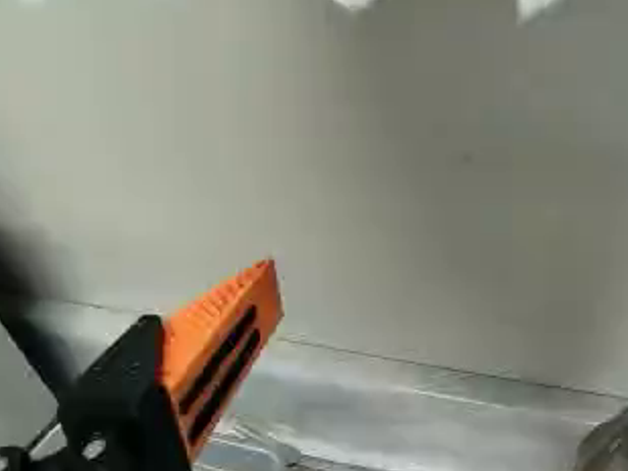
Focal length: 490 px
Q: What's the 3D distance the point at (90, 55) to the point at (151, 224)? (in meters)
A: 0.14 meters
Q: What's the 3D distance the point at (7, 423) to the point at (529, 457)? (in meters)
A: 0.43 meters
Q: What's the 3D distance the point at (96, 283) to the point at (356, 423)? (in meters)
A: 0.27 meters
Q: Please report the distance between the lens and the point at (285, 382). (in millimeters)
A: 468 millimeters
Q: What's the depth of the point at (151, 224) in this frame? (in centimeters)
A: 45 centimeters
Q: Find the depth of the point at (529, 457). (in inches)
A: 15 inches
